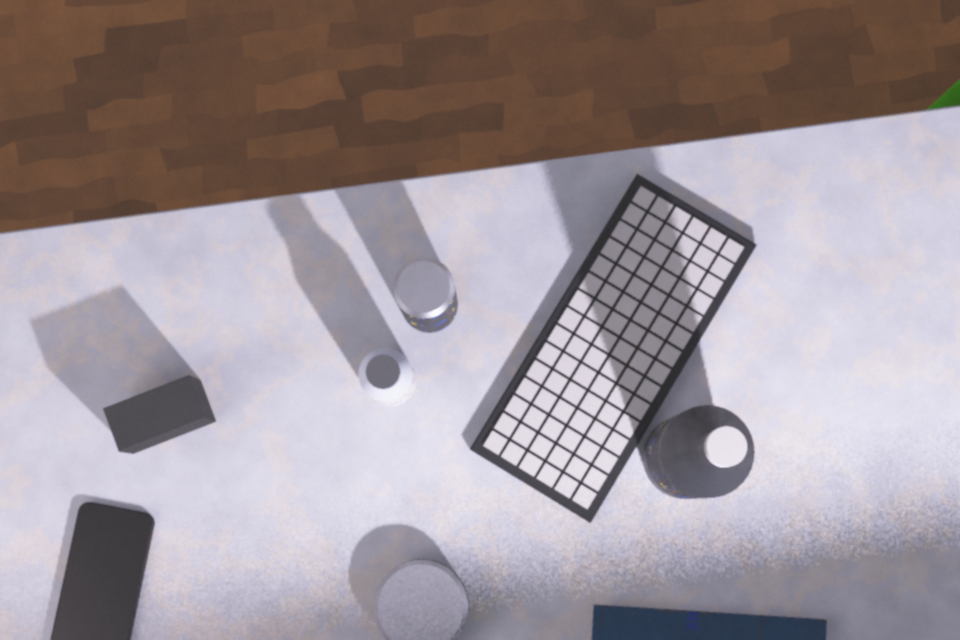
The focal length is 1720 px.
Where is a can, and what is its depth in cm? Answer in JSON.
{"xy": [426, 294], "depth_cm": 147.1}
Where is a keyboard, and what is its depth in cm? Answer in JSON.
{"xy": [613, 348], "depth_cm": 158.5}
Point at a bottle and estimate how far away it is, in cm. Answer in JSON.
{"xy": [699, 453], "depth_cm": 133.7}
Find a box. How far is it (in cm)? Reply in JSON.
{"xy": [159, 415], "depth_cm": 153.2}
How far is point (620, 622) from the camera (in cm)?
156.2
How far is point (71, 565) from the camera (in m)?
1.574
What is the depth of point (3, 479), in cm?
159.2
